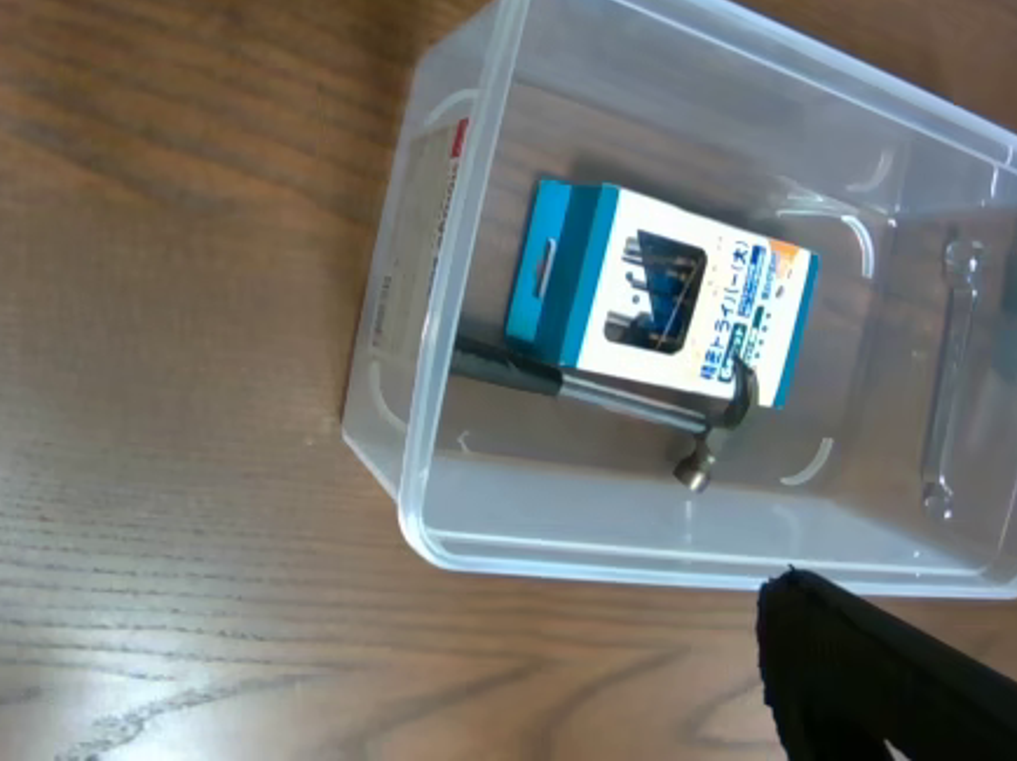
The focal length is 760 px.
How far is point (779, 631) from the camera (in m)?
0.092
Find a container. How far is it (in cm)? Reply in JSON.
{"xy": [612, 78], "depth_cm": 31.3}
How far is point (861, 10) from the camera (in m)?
0.386
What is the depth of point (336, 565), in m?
0.315
